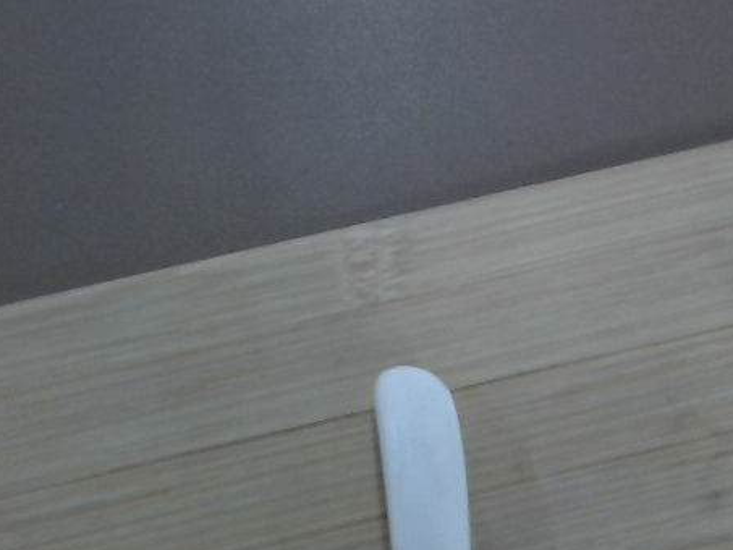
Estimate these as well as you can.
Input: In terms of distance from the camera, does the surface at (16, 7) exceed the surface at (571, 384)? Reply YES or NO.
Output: YES
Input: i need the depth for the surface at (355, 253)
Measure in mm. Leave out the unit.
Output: 170
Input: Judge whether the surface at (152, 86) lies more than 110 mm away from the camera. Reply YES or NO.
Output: YES
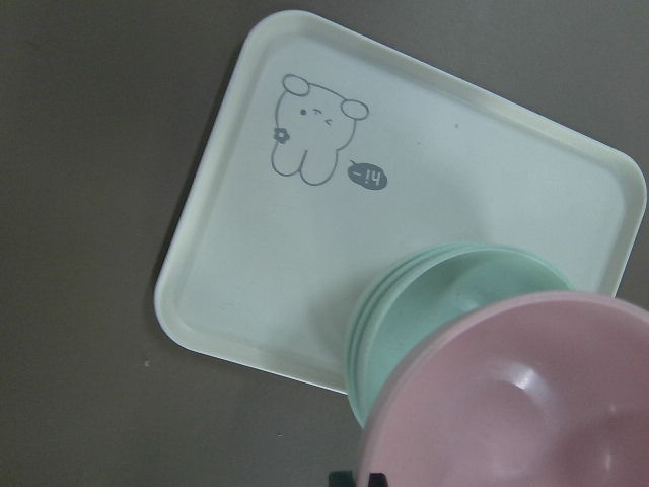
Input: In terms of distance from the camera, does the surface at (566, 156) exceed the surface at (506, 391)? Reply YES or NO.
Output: YES
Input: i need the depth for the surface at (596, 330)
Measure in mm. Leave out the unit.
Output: 191
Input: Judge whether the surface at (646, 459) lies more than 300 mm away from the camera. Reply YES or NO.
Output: NO
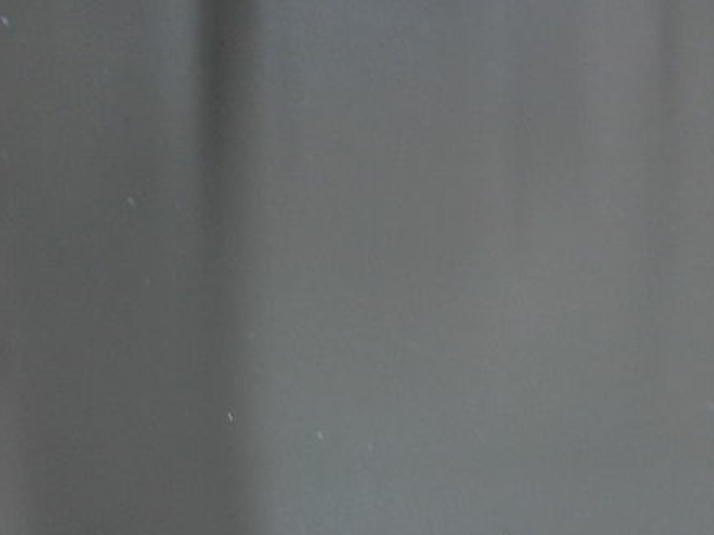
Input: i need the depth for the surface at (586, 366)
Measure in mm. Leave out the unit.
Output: 329
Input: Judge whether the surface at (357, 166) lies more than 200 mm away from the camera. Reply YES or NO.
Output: YES
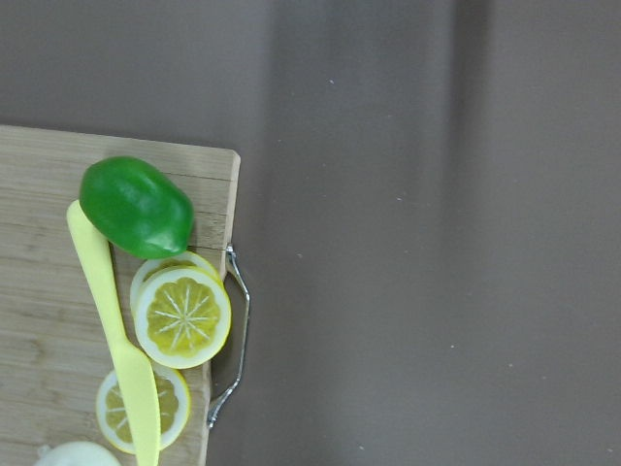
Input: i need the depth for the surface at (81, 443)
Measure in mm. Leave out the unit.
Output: 282
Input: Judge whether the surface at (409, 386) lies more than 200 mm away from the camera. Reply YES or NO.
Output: YES
